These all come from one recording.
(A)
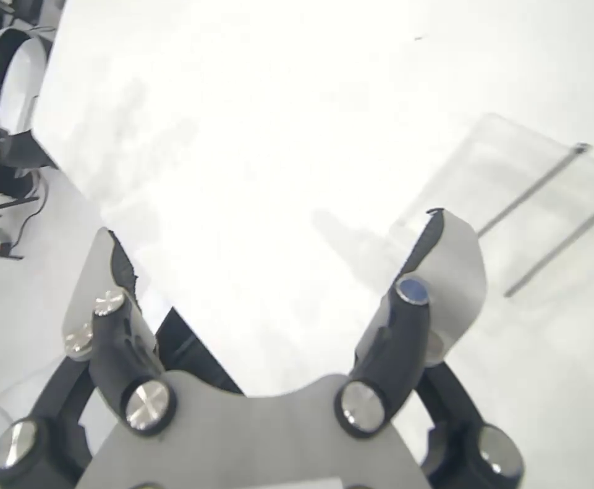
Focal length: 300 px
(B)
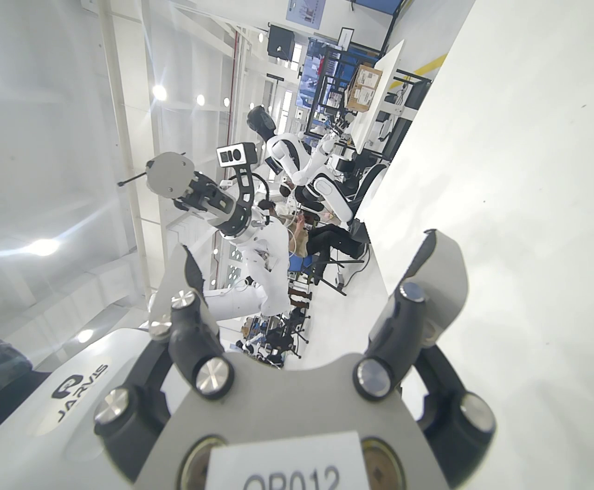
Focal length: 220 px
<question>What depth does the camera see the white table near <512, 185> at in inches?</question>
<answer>It's 8.0 in away.</answer>
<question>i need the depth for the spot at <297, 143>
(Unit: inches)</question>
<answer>Close to 67.5 in.</answer>
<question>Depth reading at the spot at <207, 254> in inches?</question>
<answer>Approximately 230.7 in.</answer>
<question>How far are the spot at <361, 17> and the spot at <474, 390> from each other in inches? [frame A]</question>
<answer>About 11.9 in, straight-line.</answer>
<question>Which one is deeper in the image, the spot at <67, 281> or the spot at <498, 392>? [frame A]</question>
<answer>The spot at <67, 281>, it's more distant.</answer>
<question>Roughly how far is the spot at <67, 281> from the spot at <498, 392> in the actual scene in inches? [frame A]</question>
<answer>Straight line: 86.3 in.</answer>
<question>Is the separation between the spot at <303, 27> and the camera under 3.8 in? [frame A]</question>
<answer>no</answer>
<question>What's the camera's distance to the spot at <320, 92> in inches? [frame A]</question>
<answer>Looks like 9.6 in.</answer>
